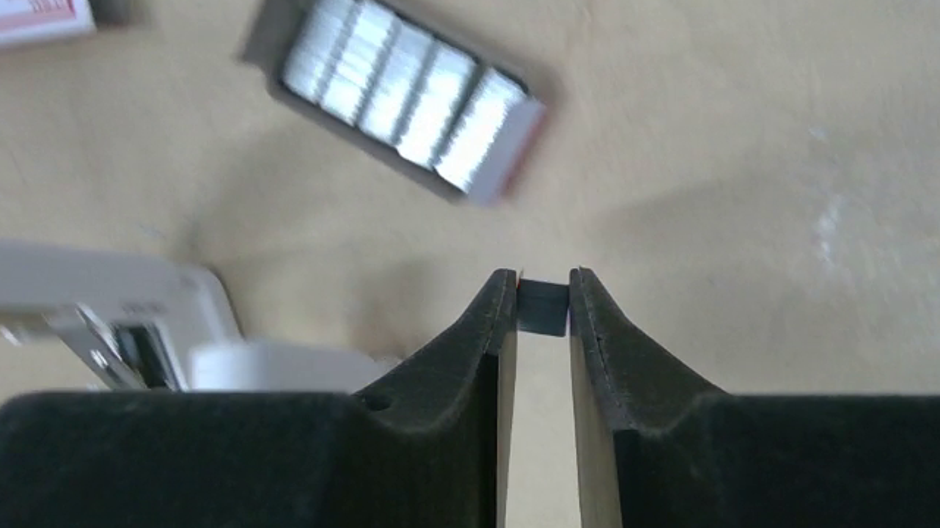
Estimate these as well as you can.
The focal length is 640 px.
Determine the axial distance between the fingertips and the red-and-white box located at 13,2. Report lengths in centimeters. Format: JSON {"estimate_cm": 9}
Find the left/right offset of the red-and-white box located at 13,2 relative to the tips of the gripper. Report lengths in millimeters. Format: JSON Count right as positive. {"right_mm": -159}
